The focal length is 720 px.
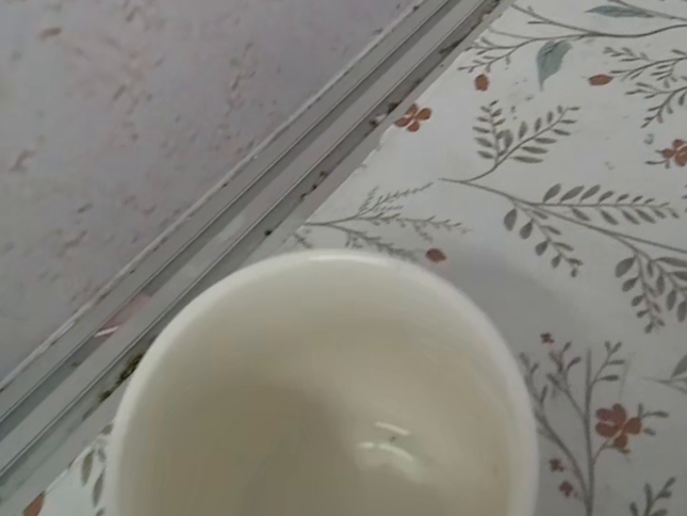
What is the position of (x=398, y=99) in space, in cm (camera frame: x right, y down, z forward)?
(2.6, -7.1, 33.5)

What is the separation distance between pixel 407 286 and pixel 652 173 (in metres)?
0.17

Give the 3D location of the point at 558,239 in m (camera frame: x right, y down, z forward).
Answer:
(0.079, -0.007, 0.264)

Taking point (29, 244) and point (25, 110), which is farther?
point (29, 244)

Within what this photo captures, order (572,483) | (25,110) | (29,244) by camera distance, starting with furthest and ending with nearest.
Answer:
(29,244), (25,110), (572,483)

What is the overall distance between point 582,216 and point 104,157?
188 mm

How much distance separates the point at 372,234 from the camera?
0.901ft

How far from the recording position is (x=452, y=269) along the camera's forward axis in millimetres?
262

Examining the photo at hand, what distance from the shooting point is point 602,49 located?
0.32m

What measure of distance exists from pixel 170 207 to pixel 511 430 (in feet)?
0.74

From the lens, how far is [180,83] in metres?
0.30

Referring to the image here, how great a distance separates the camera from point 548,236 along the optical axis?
0.870ft

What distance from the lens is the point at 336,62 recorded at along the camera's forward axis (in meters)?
0.37

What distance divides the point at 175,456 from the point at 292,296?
0.137 ft

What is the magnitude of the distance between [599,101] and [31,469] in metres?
0.26

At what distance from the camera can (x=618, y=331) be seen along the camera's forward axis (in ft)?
0.78

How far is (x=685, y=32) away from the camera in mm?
321

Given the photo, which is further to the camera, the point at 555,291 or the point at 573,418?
the point at 555,291

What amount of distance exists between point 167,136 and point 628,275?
19.2cm

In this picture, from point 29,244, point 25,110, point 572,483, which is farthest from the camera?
point 29,244

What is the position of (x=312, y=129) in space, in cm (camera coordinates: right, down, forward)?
(-1.5, -5.8, 33.4)

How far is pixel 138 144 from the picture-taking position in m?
0.29

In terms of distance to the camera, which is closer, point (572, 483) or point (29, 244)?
point (572, 483)
